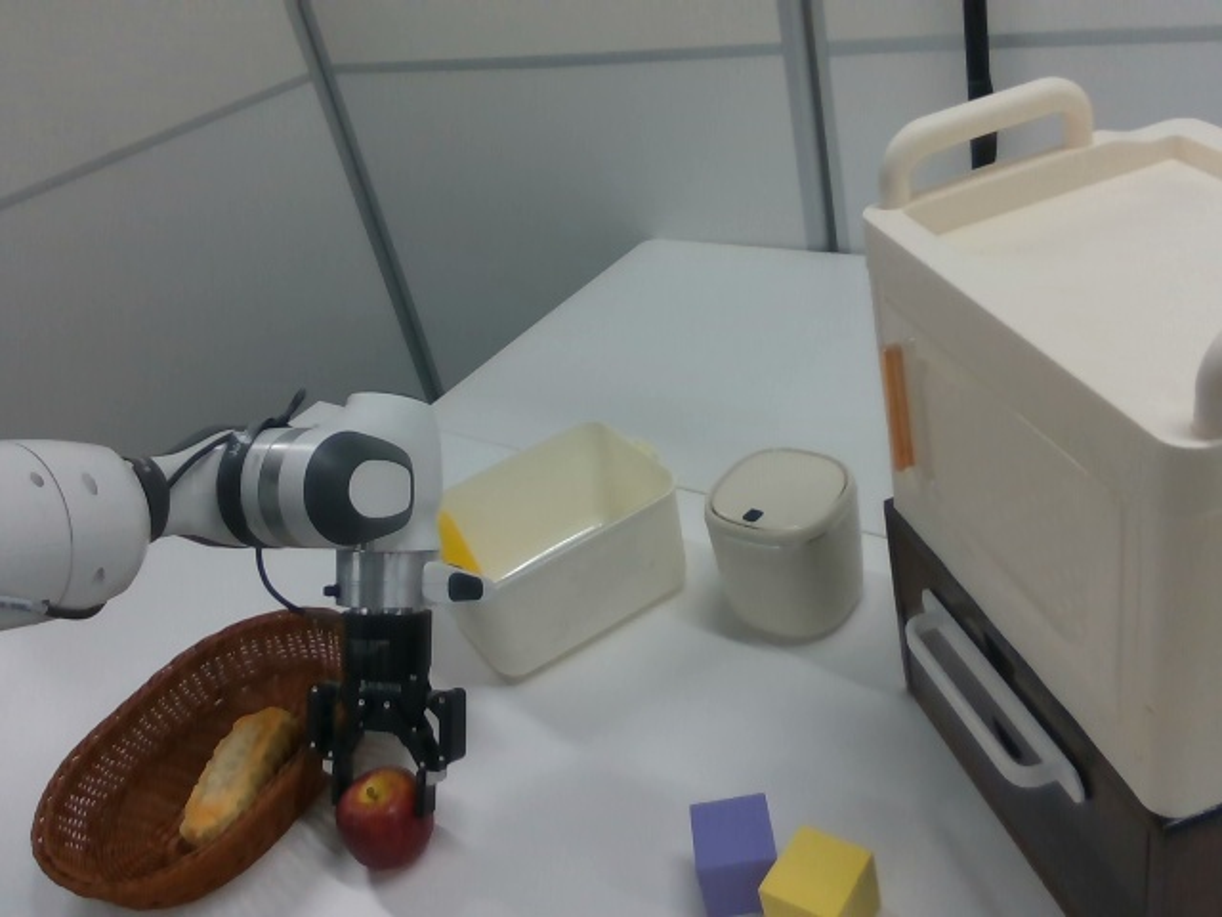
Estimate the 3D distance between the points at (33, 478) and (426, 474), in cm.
36.0
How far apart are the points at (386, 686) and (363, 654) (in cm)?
4.0
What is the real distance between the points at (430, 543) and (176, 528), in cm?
20.2
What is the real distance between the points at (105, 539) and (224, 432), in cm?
26.3
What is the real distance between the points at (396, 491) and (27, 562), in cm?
31.8
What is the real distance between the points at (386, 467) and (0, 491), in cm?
31.5
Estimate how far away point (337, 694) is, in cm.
100.1
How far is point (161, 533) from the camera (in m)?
0.875
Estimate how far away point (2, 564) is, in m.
0.624
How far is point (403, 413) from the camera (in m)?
0.955
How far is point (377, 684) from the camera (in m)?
0.978
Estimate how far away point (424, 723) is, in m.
0.986
